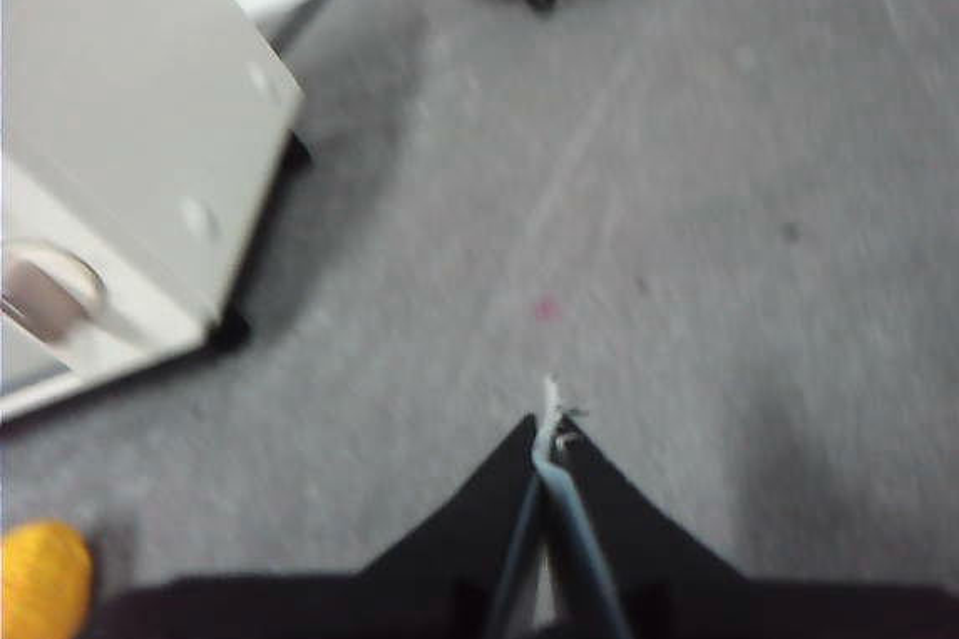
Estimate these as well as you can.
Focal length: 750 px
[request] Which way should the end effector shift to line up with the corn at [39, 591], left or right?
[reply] left
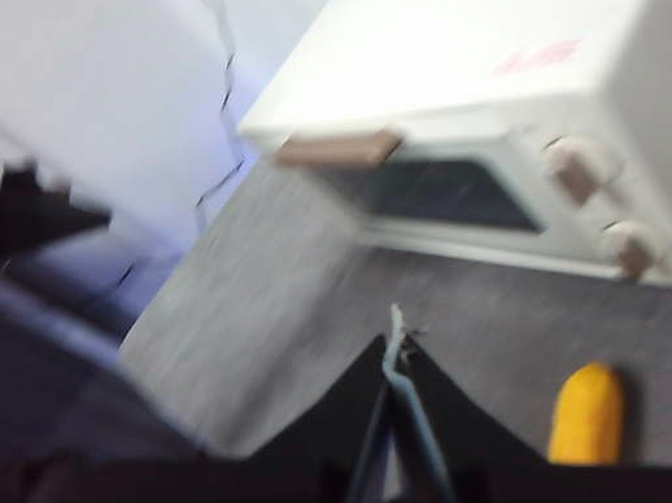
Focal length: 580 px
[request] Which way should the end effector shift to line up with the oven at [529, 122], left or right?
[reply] right
